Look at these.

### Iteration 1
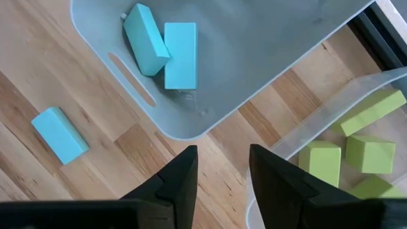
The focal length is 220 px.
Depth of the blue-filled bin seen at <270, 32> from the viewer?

Looks like 22.9 cm.

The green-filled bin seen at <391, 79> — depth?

17.2 cm, roughly.

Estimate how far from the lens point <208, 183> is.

Close to 26.0 cm.

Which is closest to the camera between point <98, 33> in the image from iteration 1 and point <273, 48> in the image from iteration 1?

Point <98, 33> in the image from iteration 1, by the look of it.


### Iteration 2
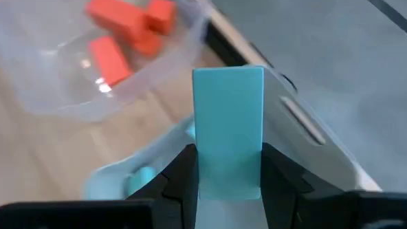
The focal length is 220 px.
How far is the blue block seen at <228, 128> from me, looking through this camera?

9.5 cm.

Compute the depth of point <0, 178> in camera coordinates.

25.7 cm from the camera.

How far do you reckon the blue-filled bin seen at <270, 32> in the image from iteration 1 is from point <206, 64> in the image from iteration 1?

Roughly 7.3 cm in a straight line.

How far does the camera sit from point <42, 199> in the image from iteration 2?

The depth is 25.0 cm.


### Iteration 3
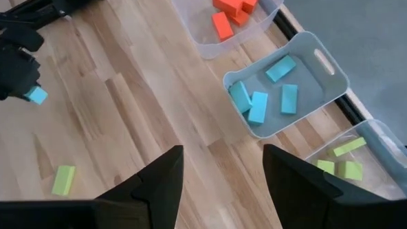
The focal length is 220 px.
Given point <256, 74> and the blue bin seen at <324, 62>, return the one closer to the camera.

It looks like the blue bin seen at <324, 62> is nearer.


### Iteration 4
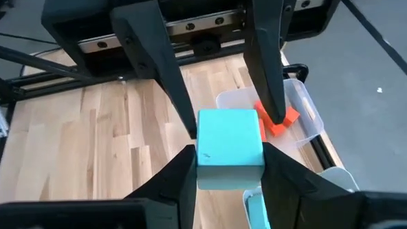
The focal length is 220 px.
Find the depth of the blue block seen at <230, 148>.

10.0 cm.

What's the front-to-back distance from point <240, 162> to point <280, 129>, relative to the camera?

It's 41.5 cm farther away.

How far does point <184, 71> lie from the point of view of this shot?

Around 63.9 cm.

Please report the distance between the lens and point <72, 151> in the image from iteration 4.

The camera is 53.4 cm from point <72, 151> in the image from iteration 4.

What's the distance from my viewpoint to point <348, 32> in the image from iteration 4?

It's 193.2 cm away.

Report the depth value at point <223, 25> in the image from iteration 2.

It's 29.3 cm away.

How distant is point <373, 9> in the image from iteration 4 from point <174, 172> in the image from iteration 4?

That's roughly 275.6 cm.

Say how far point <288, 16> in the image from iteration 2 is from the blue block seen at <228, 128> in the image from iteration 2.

~150.8 cm

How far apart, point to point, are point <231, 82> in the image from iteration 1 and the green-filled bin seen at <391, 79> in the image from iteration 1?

approx 13.5 cm

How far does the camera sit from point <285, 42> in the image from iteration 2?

Point <285, 42> in the image from iteration 2 sits about 131.3 cm away.

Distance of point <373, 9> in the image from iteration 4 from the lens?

207.0 cm or so.

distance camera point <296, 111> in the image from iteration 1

The camera is 24.2 cm from point <296, 111> in the image from iteration 1.

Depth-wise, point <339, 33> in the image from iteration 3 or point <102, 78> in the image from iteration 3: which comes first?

Point <102, 78> in the image from iteration 3, by the look of it.

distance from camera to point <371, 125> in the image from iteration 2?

116.4 cm, roughly.

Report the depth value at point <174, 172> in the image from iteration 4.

About 7.5 cm.

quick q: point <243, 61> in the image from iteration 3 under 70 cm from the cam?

Yes.

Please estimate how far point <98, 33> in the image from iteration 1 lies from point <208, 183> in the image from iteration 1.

About 19.0 cm, straight-line.

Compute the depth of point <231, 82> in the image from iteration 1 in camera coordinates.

Roughly 23.8 cm from the viewpoint.

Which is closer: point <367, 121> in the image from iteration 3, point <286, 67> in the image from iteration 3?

Point <367, 121> in the image from iteration 3, it seems.

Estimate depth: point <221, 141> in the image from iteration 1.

About 25.2 cm.

